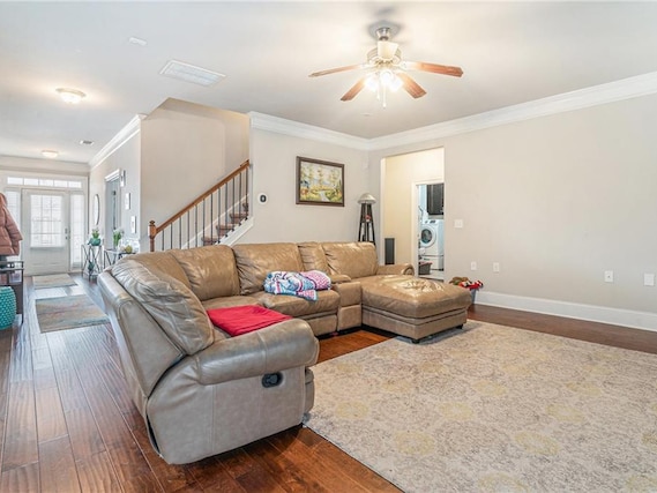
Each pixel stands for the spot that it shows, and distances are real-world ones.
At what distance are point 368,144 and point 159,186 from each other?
363 centimetres

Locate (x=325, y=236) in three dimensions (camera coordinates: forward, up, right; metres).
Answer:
(6.39, 0.18, -0.05)

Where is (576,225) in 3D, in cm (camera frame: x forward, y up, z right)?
(439, 25, 303)

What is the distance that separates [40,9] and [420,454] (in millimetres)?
3884

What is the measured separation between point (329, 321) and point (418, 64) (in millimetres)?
2450

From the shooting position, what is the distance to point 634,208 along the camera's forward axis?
3.97 meters

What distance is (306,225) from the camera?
6.13 m

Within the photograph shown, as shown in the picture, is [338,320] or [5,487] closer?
[5,487]

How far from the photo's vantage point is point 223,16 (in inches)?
110

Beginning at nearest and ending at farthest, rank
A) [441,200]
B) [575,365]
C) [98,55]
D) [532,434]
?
[532,434], [575,365], [98,55], [441,200]

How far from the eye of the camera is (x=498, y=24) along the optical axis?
2.83 meters

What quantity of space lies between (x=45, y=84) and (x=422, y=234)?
7389mm

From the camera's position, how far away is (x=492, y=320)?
4363 mm

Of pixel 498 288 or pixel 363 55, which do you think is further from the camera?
pixel 498 288

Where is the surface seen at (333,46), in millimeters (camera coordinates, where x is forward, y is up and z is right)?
(3209, 1740, 44)

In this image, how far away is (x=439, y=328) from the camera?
11.9 feet

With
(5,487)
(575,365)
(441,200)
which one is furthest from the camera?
(441,200)

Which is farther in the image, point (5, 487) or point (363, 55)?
point (363, 55)

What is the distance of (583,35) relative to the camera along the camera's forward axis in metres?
2.98

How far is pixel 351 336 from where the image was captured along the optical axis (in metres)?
3.81

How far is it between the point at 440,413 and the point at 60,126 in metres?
6.98

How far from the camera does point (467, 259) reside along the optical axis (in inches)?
215

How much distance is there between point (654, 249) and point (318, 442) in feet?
13.7
